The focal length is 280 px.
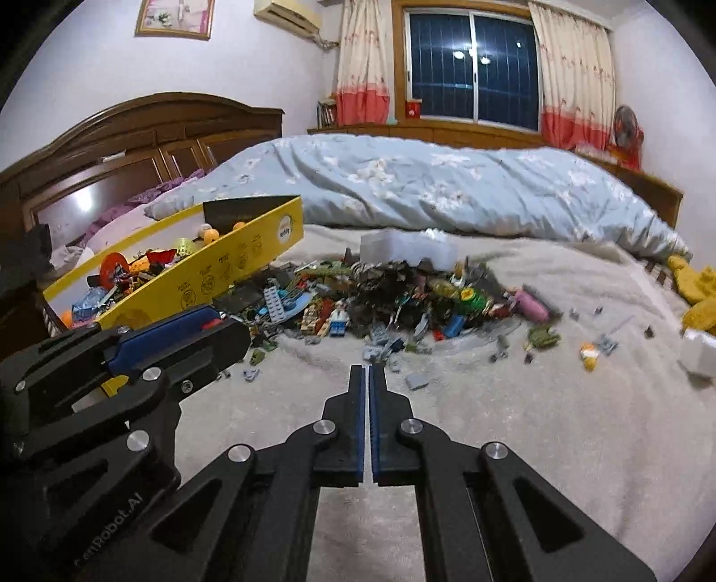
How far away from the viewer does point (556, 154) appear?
0.672 m

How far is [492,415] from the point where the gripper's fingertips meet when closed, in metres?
0.134

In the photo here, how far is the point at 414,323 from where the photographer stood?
0.293m

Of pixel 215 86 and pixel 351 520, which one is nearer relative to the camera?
pixel 351 520

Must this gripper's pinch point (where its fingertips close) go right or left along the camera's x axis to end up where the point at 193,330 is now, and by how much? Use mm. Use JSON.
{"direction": "left", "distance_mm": 79}

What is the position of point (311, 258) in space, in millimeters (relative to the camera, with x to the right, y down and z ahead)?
(-91, -71, 466)

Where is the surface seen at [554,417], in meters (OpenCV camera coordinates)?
(0.162, 0.101, 0.177)

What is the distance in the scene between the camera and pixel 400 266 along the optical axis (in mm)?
288

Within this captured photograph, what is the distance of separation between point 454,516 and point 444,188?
65.6 cm

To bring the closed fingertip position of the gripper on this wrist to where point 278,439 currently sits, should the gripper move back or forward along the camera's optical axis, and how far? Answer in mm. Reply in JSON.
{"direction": "forward", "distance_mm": 56}

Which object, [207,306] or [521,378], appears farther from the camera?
[521,378]

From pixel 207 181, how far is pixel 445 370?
102.4cm

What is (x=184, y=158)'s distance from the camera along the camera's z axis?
40.49 inches

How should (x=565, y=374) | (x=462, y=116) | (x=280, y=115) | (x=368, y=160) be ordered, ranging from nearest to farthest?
(x=565, y=374)
(x=368, y=160)
(x=280, y=115)
(x=462, y=116)

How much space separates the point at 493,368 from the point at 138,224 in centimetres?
103.8

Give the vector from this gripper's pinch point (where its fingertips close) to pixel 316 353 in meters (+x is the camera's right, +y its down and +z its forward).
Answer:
(-0.048, 0.016, 0.134)

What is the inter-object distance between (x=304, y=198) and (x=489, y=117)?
251.6 centimetres

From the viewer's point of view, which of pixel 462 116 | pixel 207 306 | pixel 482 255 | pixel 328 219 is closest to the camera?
pixel 207 306

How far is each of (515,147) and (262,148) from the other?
1.995 metres

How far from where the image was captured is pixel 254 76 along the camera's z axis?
138.3cm

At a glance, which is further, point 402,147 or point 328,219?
point 402,147

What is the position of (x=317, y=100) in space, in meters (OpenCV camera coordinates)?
(-0.469, -2.028, 2.215)

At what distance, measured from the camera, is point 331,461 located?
0.068m

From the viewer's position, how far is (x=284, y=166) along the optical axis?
0.830 meters

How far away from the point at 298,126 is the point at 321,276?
93.69 inches

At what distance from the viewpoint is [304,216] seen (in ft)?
2.073

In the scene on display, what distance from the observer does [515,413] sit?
0.189 m
